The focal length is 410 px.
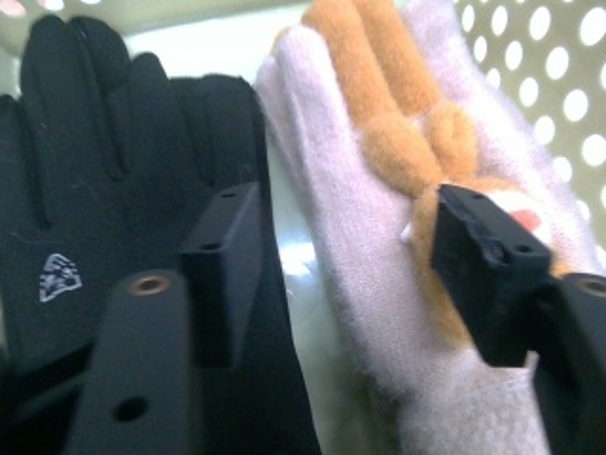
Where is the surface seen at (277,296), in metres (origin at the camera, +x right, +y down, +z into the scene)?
(-0.008, 0.022, 0.134)

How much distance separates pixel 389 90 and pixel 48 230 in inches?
4.64

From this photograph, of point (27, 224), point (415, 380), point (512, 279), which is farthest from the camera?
point (27, 224)

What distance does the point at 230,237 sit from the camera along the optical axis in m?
0.08

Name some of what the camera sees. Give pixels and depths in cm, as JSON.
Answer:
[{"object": "black glove", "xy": [99, 190], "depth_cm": 13.3}, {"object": "pink-and-orange knit glove", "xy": [366, 190], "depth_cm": 12.7}]

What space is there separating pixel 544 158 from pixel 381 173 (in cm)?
5.2

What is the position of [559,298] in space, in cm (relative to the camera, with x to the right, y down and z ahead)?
(4.3, 1.2, 6.7)

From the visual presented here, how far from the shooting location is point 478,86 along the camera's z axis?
0.13 m

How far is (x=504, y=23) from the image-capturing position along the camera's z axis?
0.14m

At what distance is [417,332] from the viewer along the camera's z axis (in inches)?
4.43

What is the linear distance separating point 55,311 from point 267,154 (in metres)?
0.09

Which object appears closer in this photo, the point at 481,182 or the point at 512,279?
the point at 512,279

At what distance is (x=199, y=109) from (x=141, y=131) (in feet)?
0.07

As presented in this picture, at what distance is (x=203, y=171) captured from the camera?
136mm

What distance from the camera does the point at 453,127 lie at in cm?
12.3

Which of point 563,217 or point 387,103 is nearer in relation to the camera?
point 563,217

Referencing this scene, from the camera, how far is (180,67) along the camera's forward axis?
176mm

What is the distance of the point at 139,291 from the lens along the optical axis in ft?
0.24
